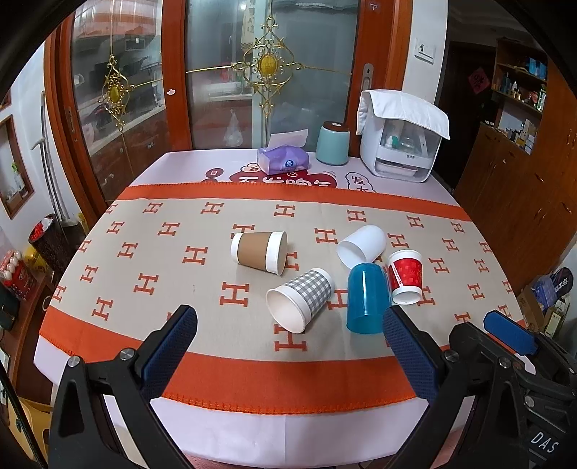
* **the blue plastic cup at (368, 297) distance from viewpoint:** 0.301 meters
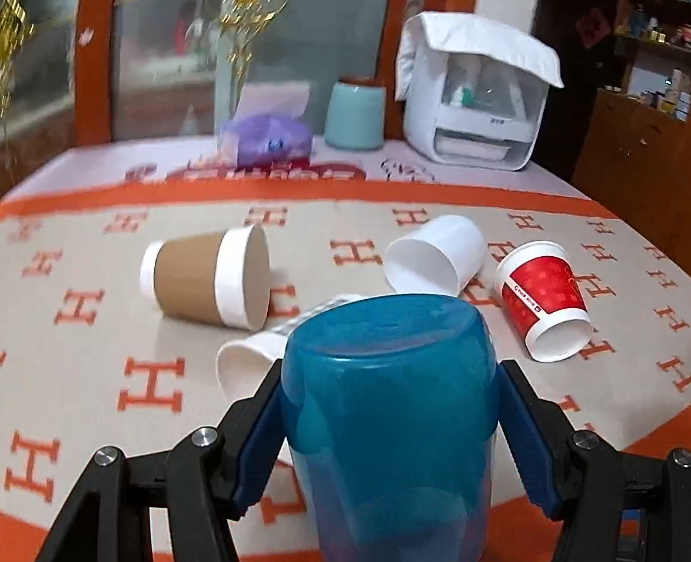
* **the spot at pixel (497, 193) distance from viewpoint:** 0.544 meters
